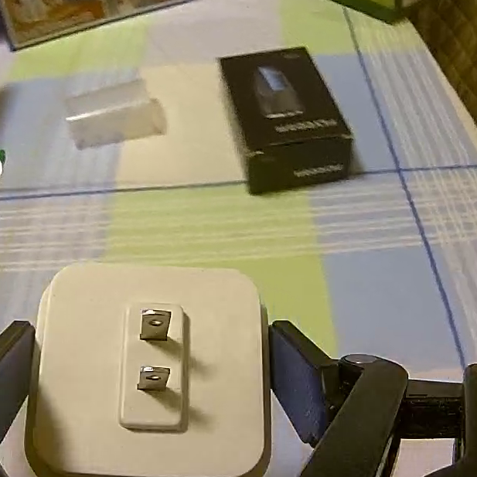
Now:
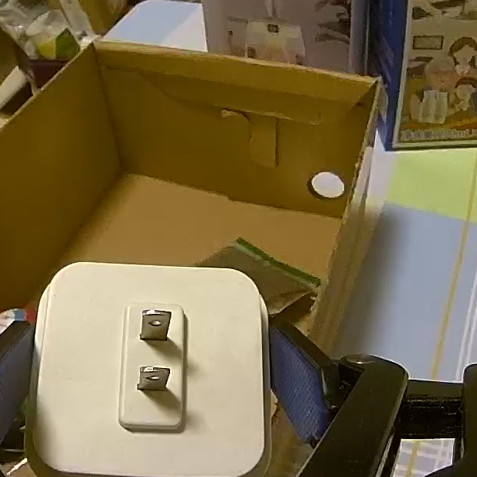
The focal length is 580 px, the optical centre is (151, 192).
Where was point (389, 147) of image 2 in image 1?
[13, 48]
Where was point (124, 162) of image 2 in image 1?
out of view
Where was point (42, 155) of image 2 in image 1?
out of view
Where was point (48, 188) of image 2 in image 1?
out of view
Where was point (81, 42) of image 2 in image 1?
out of view
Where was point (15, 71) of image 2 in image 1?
out of view
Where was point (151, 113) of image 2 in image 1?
out of view
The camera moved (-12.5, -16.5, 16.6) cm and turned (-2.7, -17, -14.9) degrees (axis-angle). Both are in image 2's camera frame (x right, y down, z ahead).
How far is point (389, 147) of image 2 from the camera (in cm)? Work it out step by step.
Match in image 1: (13, 48)
Lens distortion: too large to triangulate
Depth by eye ≈ 47.1 cm
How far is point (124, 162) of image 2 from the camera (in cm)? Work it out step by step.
Match in image 1: out of view, so can't triangulate
Depth by eye ≈ 49.1 cm
